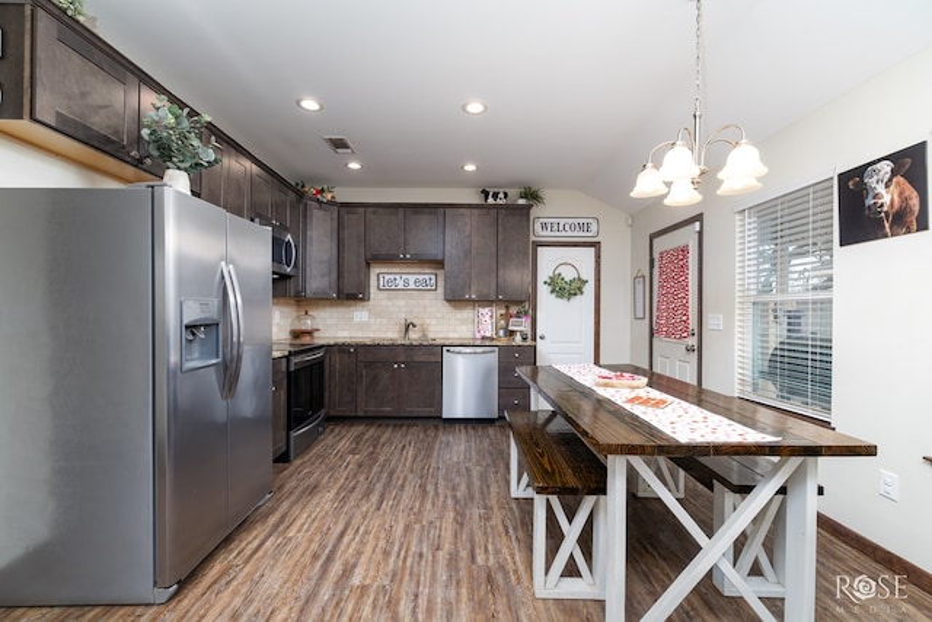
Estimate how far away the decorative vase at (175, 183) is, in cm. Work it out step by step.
Endpoints: (163, 175), (191, 187)
True span: about 14.3 cm
Span in pixels = sqrt((191 - 163)^2 + (187 - 175)^2) = 30 px
Focal length: about 400 px
Depth = focal length * true span / span in pixels = 400 * 14.3 / 30 = 190.7 cm
